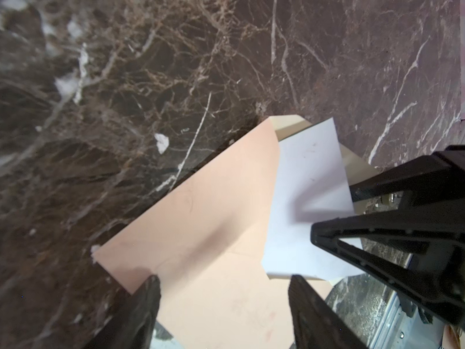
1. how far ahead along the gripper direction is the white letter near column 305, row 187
5.6 cm
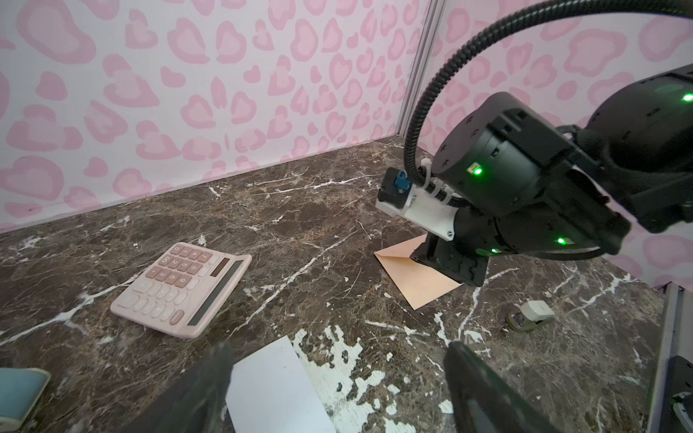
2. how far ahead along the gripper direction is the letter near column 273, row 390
10.2 cm
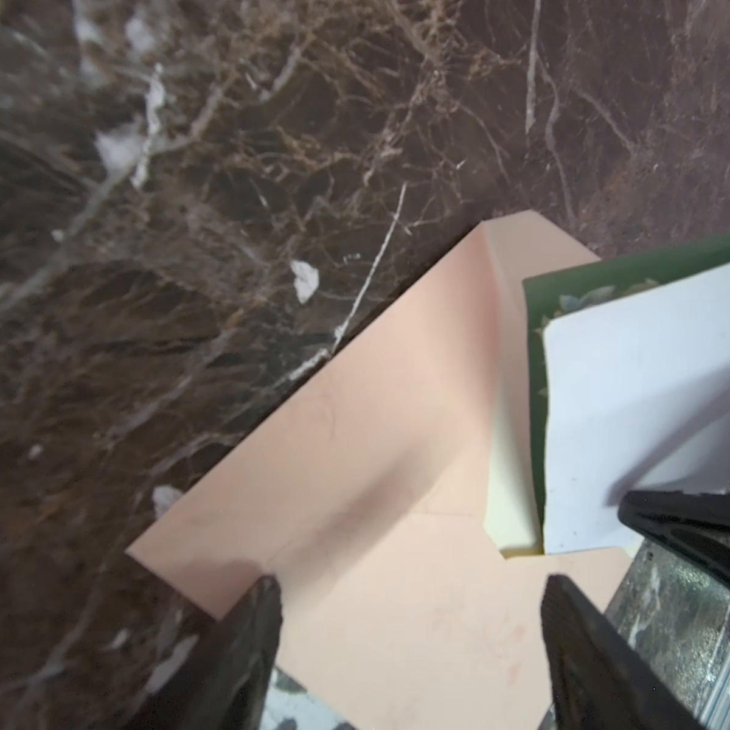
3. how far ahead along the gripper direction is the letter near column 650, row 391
3.7 cm
